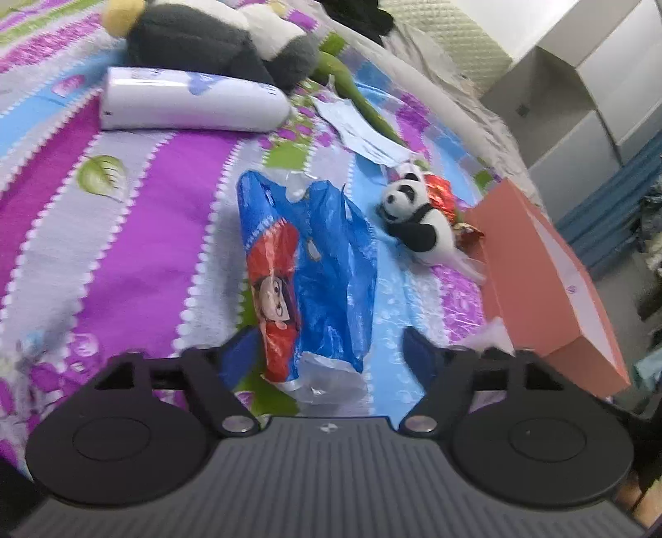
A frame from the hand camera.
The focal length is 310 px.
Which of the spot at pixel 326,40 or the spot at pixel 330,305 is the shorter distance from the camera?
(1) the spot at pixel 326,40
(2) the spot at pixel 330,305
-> (2) the spot at pixel 330,305
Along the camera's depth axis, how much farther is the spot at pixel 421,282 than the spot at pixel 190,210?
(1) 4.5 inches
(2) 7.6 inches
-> (1) 4.5 inches
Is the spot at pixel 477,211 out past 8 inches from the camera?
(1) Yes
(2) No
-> (1) Yes
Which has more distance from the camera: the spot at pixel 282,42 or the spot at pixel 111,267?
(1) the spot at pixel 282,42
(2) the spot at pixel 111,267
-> (1) the spot at pixel 282,42
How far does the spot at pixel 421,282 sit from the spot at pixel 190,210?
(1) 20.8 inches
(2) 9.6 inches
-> (2) 9.6 inches
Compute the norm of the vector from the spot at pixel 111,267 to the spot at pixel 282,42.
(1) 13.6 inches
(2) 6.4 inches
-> (1) 13.6 inches
